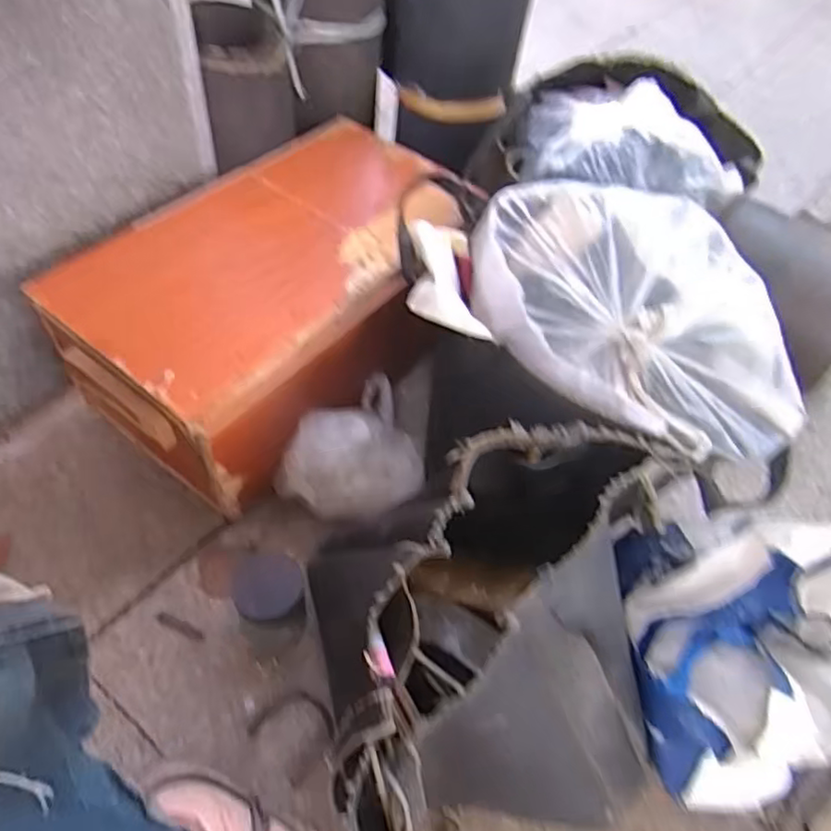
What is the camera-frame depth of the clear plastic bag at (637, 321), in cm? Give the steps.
Edge pixels: (470, 251), (794, 374)
True size across the view ≈ 30.3 cm
Size in pixels = √((794 - 470)² + (374 - 251)²) = 347 px
Focal length ≈ 640 px
Distance from the camera = focal length · true size / size in pixels = 640 · 30.3 / 347 = 55.9 cm
